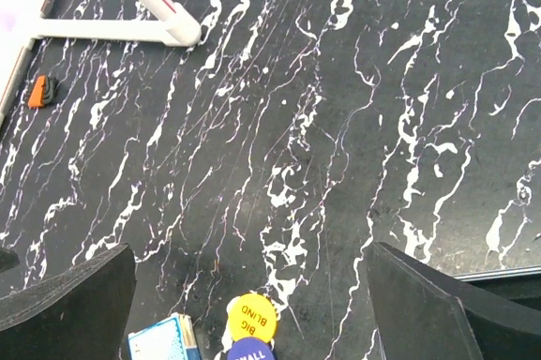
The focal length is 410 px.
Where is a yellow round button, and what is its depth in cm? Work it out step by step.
Position in the image: (251, 317)
Opposite edges: (251, 336), (254, 294)
Span in pixels = sqrt((254 - 251)^2 + (336 - 294)^2) = 42 px
True span ≈ 3.7 cm
Depth = focal length * true span / span in pixels = 410 * 3.7 / 42 = 36.1 cm
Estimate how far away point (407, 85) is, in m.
0.36
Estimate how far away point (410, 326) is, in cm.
10.8
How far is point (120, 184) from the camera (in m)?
0.50
